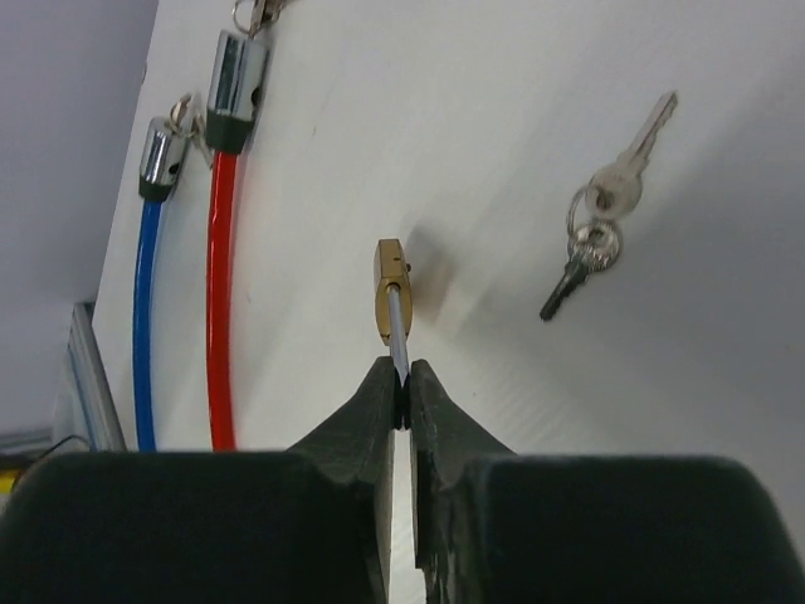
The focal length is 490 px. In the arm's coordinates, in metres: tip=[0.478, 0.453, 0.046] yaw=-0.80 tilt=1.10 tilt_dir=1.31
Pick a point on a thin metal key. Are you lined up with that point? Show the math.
Thin metal key: at (616, 183)
Going straight down, the gripper lands at: (473, 360)
Offset right in the picture ≈ 0.052 m
Offset up in the picture ≈ 0.053 m
Picture right, in the arm's axes = (cos(yaw), sin(yaw)) = (cos(-0.80), sin(-0.80)) = (0.697, -0.717)
Picture up, in the arm's axes = (-sin(yaw), cos(yaw)) = (0.717, 0.697)
Move = offset right × picture right + offset up × picture up = 0.052 × (0.697, -0.717) + 0.053 × (0.717, 0.697) = (0.074, 0.000) m
Target = tip + move = (0.478, 0.453) + (0.074, 0.000) = (0.552, 0.453) m
Length of the move = √(0.074² + 0.000²) = 0.074 m
Lined up (within 0.02 m)? 0.074 ≥ 0.02, so no
